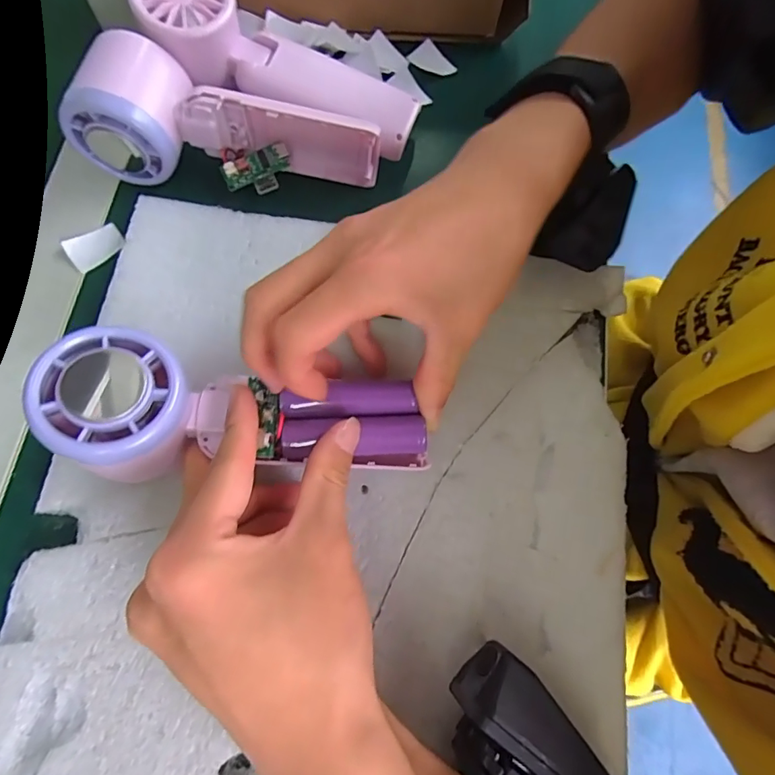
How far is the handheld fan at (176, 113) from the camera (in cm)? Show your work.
Edges: (75, 74), (371, 187)
Real size ≈ 17.4 cm
Size in the image = √((371 − 75)² + (187 − 74)²) = 317 px
Focal length ≈ 460 px
Distance from the camera = focal length × real size ÷ size in the image = 460 × 17.4 ÷ 317 = 25.2 cm
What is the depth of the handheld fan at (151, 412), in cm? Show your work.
Edges: (22, 387), (425, 461)
Real size ≈ 18.4 cm
Size in the image = √((425 − 22)² + (461 − 387)²) = 410 px
Distance from the camera = focal length × real size ÷ size in the image = 460 × 18.4 ÷ 410 = 20.6 cm
